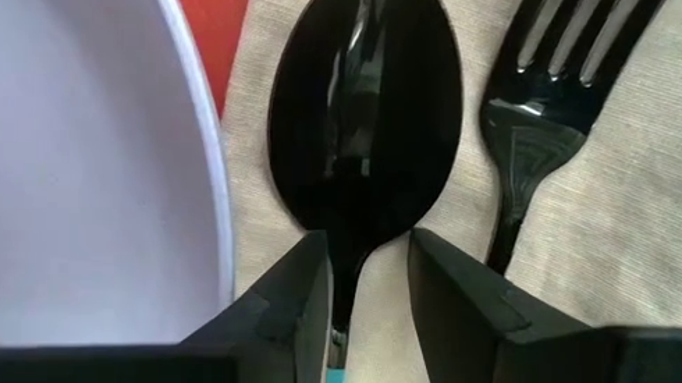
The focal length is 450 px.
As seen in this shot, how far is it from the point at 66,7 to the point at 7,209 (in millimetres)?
59

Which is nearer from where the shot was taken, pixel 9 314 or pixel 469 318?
pixel 469 318

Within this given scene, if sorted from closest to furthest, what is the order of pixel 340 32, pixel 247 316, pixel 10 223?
1. pixel 247 316
2. pixel 340 32
3. pixel 10 223

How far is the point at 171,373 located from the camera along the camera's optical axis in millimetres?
35

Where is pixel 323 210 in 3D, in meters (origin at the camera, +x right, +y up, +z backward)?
(-0.004, -0.005, -0.108)

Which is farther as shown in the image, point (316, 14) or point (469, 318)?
point (316, 14)

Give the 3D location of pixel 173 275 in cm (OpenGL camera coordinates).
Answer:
(-4.6, -2.3, -12.2)

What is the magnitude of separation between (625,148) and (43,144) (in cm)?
14.6

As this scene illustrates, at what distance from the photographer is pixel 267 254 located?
117 millimetres

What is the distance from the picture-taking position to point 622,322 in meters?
0.112

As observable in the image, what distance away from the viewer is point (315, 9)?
9.7 cm

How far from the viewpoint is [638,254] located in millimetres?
109

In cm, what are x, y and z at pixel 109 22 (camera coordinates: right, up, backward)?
(-5.6, 4.1, -10.4)

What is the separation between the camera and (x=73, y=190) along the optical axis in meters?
0.119

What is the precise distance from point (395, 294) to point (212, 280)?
0.049 m

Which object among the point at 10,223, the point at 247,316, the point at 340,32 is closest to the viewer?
the point at 247,316

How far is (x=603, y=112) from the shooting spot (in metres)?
0.104

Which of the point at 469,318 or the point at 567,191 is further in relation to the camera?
the point at 567,191

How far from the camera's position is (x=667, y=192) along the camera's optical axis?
10.5 centimetres

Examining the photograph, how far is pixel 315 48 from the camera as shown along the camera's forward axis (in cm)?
9.8

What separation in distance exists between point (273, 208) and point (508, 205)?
0.057m

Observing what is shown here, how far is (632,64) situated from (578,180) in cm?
2.8

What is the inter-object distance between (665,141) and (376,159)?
65 mm
